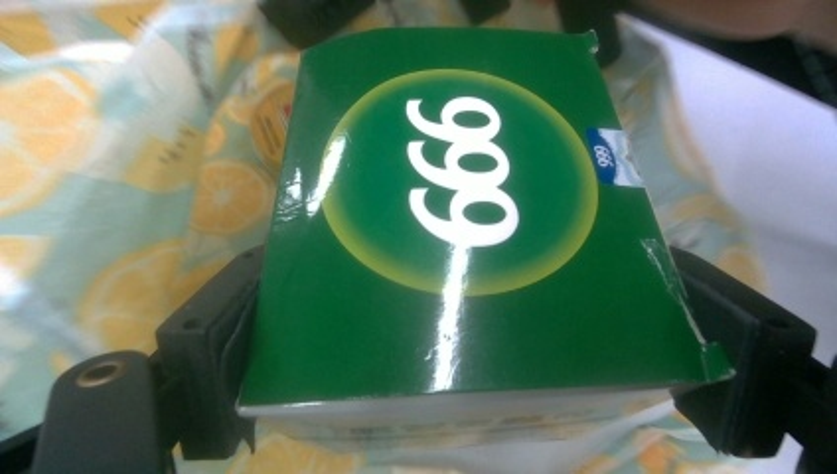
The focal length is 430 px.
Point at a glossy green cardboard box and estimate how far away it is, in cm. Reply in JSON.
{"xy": [474, 313], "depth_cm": 6.5}
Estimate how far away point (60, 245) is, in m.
0.200
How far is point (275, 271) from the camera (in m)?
0.070
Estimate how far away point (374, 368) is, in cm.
6.2
